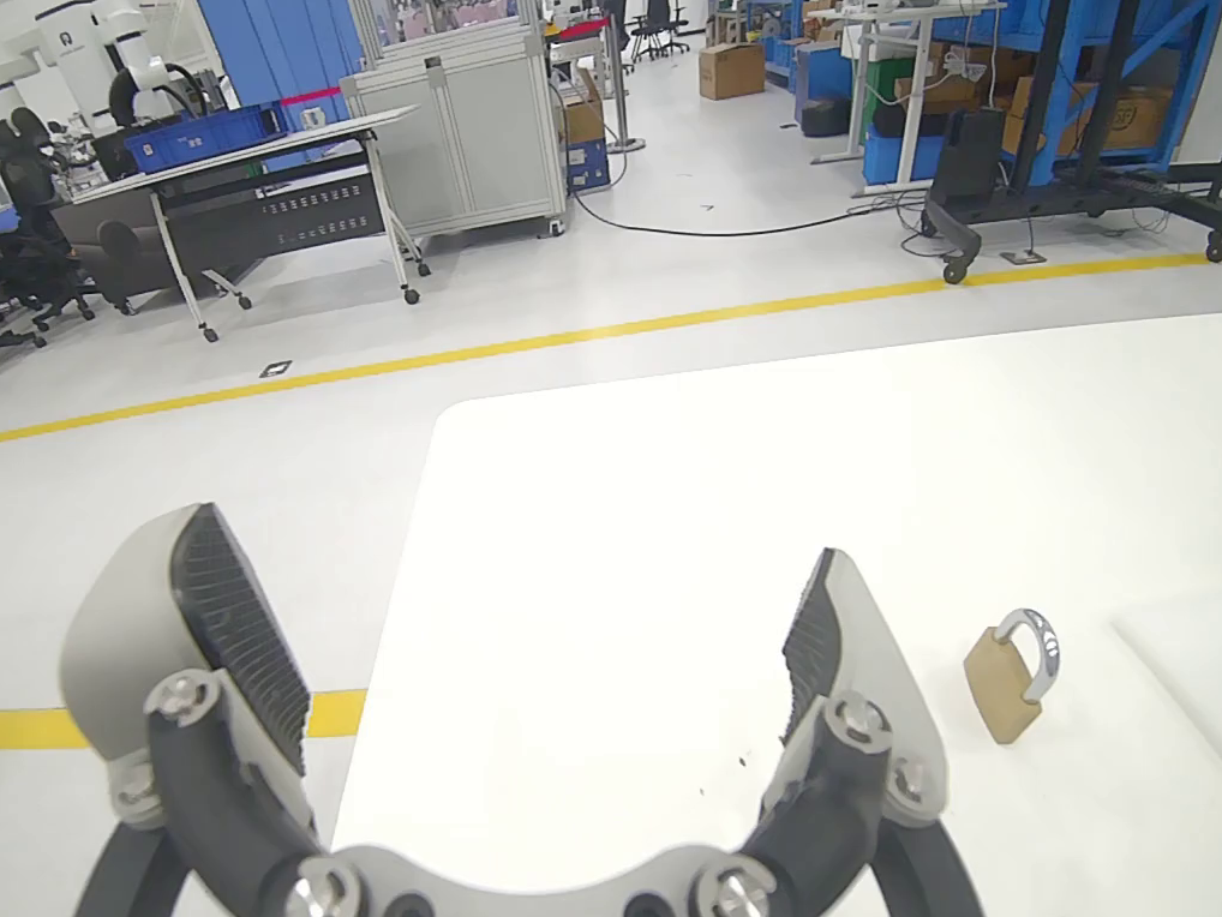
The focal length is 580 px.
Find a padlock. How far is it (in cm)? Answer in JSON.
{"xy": [1010, 677], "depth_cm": 25.2}
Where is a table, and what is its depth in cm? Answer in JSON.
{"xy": [638, 491], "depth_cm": 41.9}
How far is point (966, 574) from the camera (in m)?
0.33
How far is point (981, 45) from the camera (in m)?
2.26
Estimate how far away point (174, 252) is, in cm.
262.0
